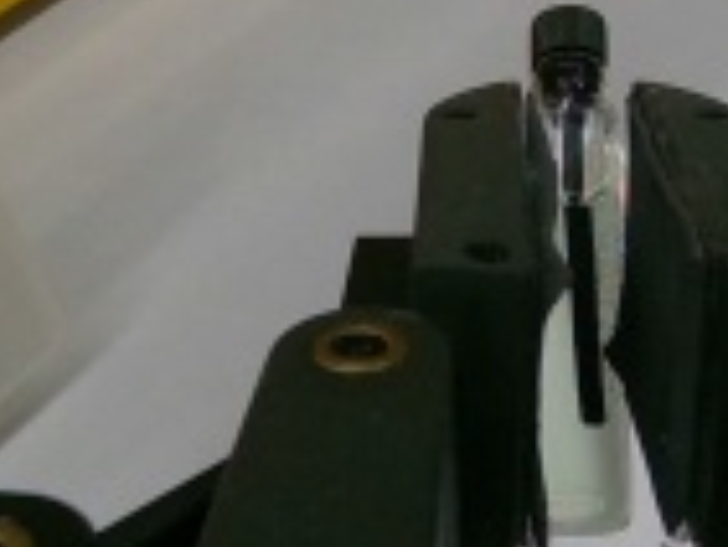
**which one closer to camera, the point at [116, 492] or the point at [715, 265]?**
the point at [715, 265]

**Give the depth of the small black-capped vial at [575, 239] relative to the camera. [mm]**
92 mm

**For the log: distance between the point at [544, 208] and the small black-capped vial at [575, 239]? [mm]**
4 mm

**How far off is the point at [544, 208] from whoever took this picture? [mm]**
94 mm

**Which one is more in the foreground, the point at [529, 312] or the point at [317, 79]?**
the point at [529, 312]

